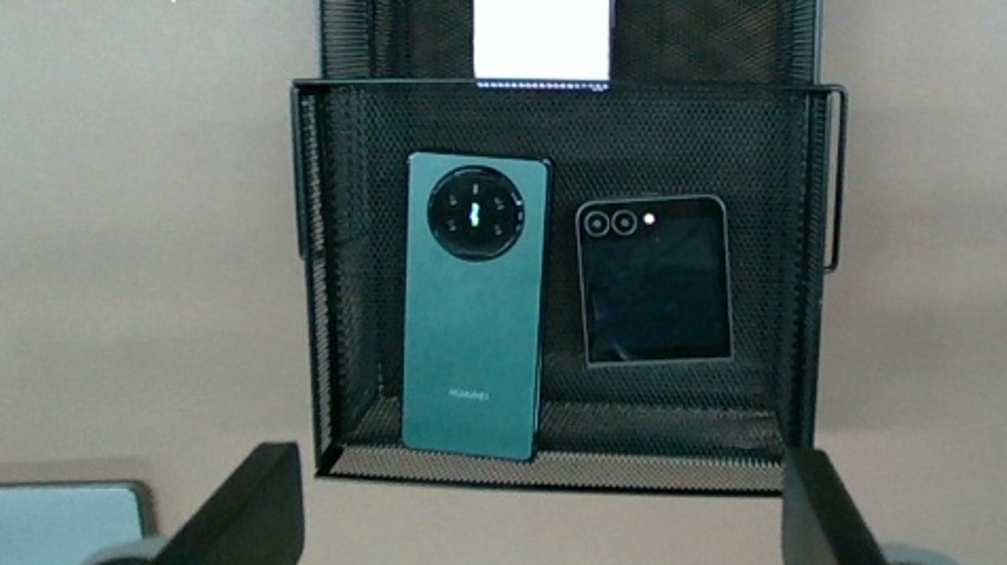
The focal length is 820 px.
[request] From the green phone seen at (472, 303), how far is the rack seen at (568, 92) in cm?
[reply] about 11.4 cm
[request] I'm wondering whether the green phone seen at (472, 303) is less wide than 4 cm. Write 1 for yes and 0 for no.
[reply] 0
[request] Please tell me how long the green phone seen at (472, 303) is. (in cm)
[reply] about 15.1 cm
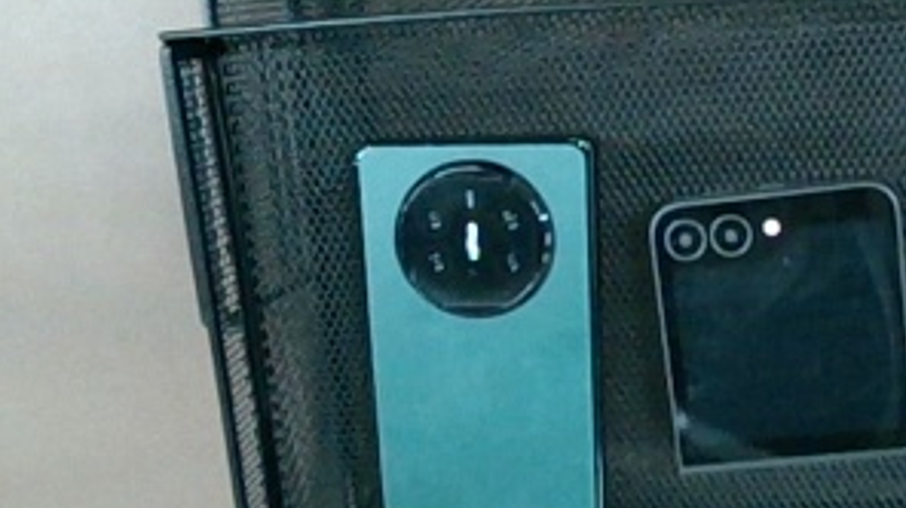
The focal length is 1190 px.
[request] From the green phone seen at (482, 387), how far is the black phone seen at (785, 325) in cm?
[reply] about 9.3 cm
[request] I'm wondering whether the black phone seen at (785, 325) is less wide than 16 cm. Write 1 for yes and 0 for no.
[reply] 1
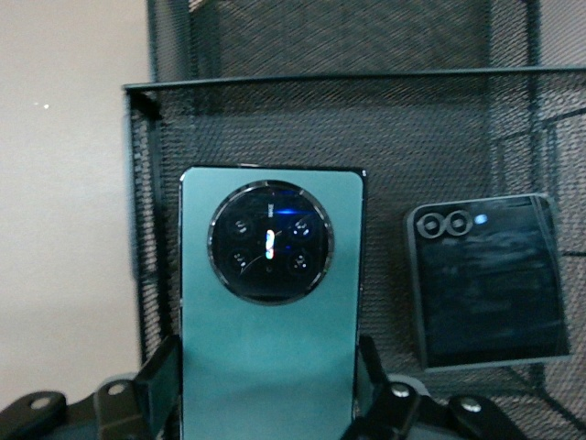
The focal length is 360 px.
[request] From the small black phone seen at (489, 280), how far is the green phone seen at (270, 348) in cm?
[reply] about 11.1 cm
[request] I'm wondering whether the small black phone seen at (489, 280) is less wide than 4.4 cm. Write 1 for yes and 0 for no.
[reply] 0
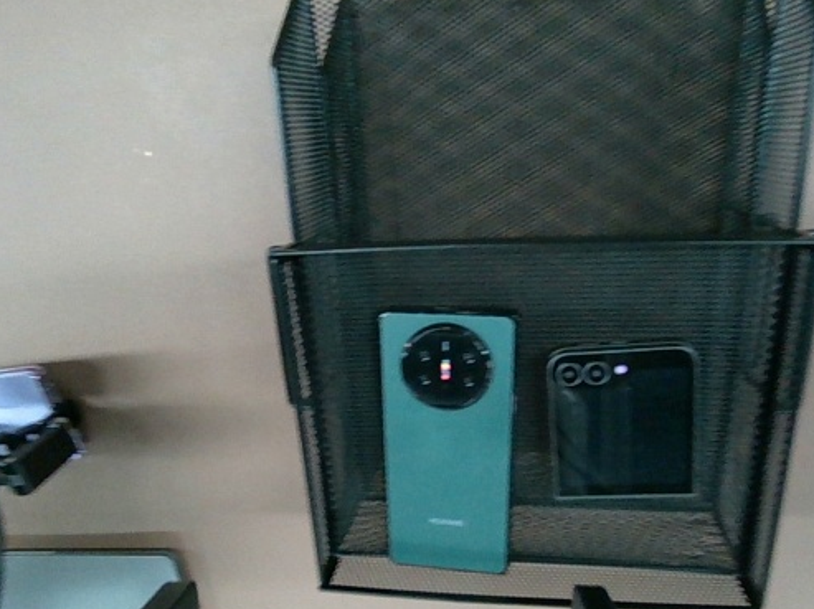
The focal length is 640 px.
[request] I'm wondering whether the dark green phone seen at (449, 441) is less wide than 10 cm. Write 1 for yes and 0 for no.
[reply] 1
